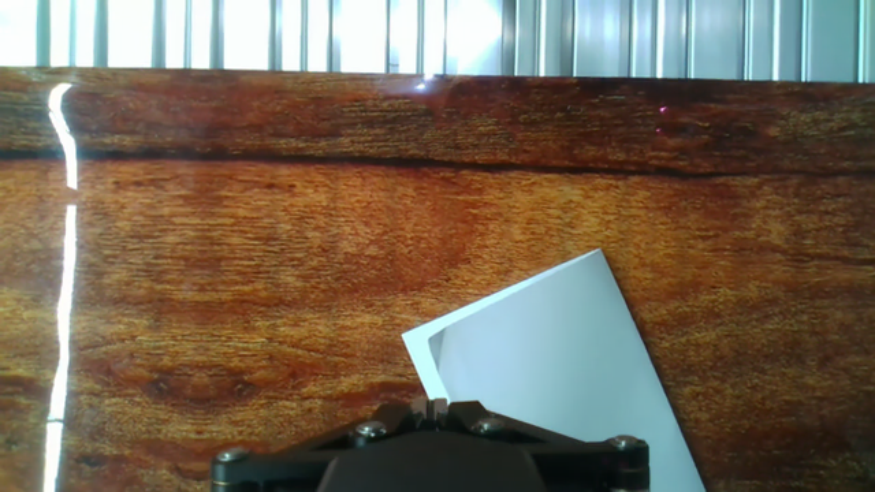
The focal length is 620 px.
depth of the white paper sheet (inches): 16.7
